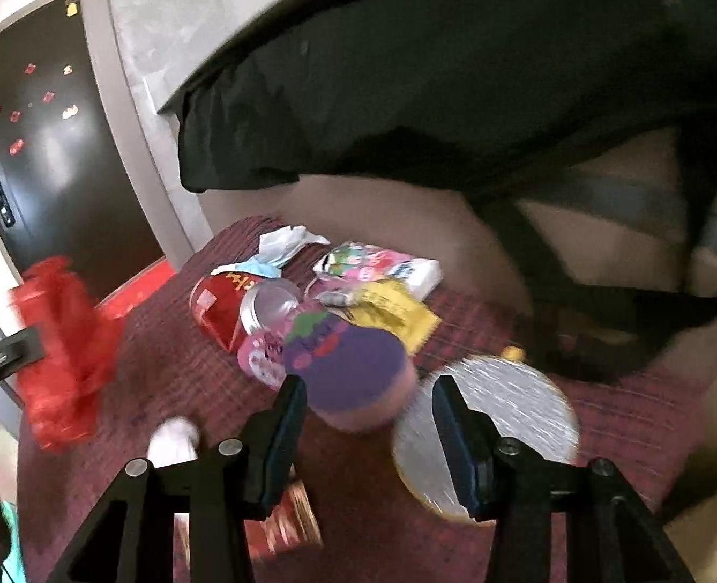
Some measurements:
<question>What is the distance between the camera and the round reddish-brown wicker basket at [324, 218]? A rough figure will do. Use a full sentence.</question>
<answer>The camera can't see the round reddish-brown wicker basket from here.</answer>
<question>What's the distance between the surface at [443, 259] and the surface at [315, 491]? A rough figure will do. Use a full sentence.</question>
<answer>Between the surface at [443, 259] and the surface at [315, 491], the distance is 21 centimeters.</answer>
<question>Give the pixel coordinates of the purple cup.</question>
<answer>[355, 370]</answer>
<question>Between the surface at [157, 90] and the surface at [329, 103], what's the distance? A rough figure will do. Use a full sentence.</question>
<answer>The 3D distance between the surface at [157, 90] and the surface at [329, 103] comes to 56 centimeters.</answer>
